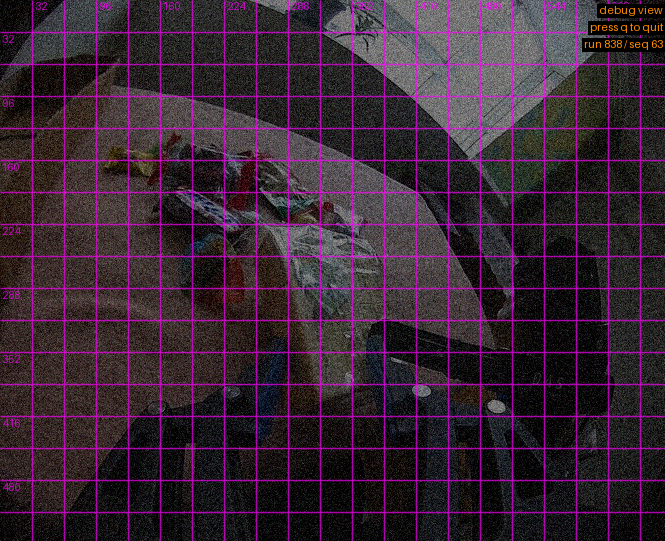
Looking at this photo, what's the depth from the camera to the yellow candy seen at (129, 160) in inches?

5.8

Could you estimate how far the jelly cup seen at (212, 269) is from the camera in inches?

5.6

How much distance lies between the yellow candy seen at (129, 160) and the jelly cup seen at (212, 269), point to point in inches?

5.2

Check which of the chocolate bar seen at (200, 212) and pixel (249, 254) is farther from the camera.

pixel (249, 254)

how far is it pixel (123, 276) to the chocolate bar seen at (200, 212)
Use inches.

2.6

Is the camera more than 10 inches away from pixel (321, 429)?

No

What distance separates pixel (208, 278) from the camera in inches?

5.6

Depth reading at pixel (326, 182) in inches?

13.0

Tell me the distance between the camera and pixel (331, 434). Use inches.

5.7

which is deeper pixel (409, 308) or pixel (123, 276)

pixel (409, 308)

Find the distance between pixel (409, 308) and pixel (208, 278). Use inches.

8.4

